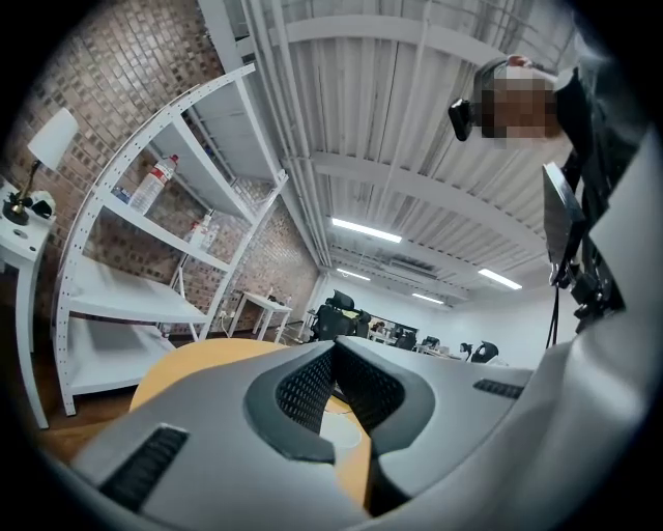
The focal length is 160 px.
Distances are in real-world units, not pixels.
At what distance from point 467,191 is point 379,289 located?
11.279ft

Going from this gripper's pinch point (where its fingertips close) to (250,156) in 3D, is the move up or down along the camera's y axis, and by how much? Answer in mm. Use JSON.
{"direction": "up", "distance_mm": 896}

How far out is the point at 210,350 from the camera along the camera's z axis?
388 millimetres

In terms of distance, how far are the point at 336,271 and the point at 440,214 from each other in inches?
127.93

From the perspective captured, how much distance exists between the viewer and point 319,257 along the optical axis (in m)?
4.761

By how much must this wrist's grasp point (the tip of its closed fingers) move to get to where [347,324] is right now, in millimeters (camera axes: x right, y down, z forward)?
(133, 538, 1403)

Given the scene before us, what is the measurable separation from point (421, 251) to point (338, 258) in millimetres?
2305

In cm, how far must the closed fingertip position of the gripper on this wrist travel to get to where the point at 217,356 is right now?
50.6

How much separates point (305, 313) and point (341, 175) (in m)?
4.153

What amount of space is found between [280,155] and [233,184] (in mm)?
855

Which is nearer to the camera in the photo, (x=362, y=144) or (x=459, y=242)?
(x=362, y=144)

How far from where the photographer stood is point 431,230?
2.573 m

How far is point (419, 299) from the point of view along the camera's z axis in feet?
14.490

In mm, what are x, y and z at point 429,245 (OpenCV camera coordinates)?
(2026, -427, 2994)

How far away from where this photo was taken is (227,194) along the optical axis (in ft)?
2.575

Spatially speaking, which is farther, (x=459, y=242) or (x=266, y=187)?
(x=459, y=242)

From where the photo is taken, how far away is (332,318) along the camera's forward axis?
139.0 cm

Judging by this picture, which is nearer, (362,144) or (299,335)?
(362,144)

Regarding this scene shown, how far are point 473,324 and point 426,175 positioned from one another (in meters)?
4.118

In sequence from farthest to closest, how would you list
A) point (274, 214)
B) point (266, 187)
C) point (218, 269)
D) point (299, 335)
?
point (299, 335) → point (274, 214) → point (266, 187) → point (218, 269)

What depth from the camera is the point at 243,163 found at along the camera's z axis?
107.2 centimetres

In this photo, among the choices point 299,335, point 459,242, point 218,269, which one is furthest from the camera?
point 299,335

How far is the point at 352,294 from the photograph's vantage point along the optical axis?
4602 mm

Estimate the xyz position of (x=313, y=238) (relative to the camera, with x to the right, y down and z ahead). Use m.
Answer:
(-0.496, -0.676, 3.793)

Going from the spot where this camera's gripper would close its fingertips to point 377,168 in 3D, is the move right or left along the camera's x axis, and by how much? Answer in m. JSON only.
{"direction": "right", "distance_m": 0.541}

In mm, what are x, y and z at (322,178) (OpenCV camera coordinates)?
(-179, -1429, 2383)

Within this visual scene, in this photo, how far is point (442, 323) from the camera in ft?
13.610
